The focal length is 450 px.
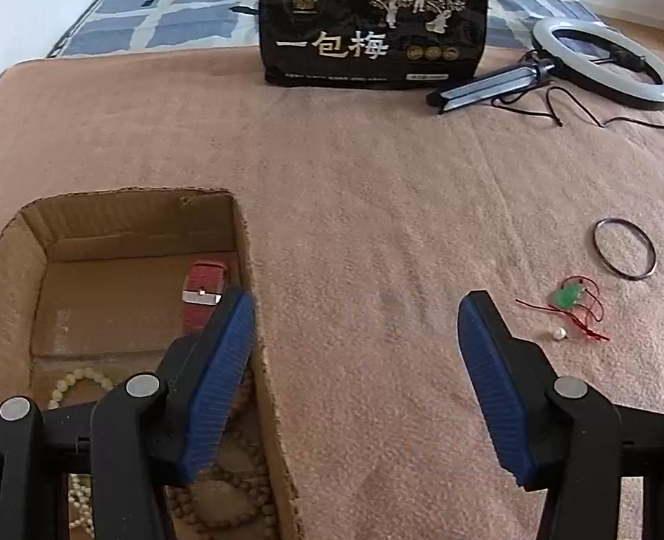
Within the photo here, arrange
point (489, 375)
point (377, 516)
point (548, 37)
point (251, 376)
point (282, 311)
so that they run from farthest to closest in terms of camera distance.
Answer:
point (548, 37) > point (282, 311) > point (251, 376) > point (377, 516) > point (489, 375)

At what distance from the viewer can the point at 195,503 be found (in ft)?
0.725

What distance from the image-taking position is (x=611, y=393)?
0.881 feet

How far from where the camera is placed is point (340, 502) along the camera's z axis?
23.5cm

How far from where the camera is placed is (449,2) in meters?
0.385

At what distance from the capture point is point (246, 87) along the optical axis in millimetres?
448

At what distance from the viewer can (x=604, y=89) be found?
0.479 meters

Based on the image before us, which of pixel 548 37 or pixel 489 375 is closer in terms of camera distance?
pixel 489 375

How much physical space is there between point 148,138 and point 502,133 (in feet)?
1.159

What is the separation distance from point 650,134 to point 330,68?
16.05 inches

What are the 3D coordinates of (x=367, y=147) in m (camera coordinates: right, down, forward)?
(0.032, -0.111, 0.403)

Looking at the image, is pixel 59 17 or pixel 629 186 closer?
pixel 629 186

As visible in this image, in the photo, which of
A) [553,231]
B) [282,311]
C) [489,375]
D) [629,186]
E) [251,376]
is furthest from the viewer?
[629,186]

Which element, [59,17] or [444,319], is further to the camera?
[59,17]

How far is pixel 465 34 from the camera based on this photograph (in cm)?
40.4

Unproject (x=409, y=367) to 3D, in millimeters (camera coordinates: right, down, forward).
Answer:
(48, 63, 283)

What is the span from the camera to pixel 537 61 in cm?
47.6

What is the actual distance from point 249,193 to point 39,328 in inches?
7.81

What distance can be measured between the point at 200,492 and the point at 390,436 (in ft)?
0.373

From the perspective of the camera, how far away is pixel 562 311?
307 millimetres

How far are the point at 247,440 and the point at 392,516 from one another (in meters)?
0.092

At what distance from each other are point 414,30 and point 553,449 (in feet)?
1.418

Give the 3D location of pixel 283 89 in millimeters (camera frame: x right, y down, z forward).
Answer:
(-52, -188, 450)
